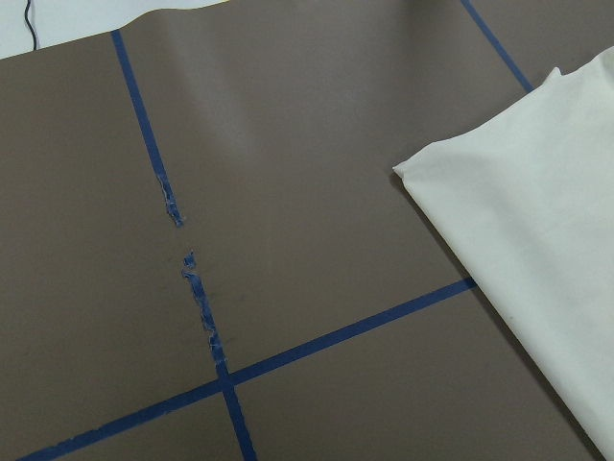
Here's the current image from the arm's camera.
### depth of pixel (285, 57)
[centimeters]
48.9

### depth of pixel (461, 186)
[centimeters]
42.9

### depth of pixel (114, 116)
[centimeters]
45.0

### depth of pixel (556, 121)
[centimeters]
46.7

